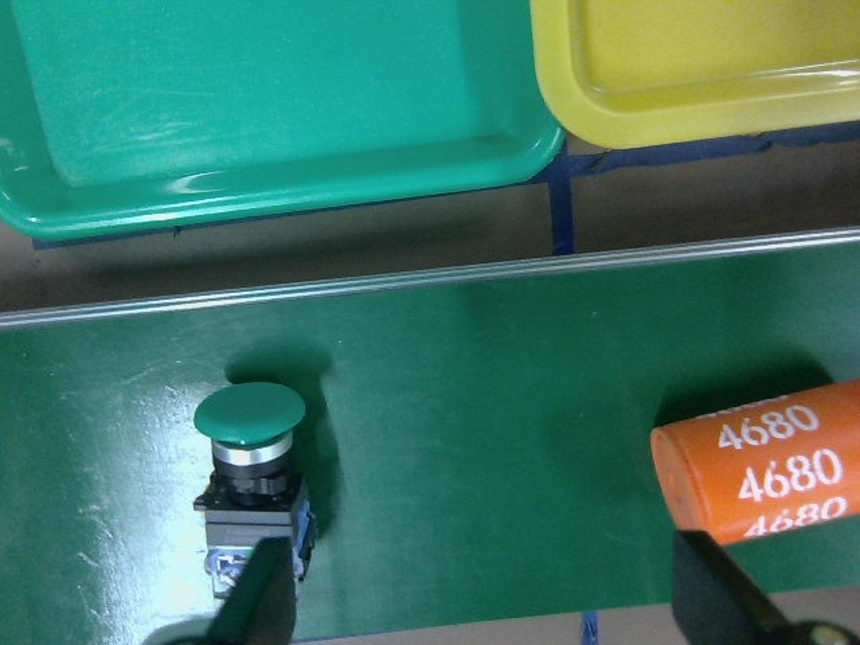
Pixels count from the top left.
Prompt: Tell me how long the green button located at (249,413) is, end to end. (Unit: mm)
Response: 38 mm

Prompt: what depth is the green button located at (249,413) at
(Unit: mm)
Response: 225 mm

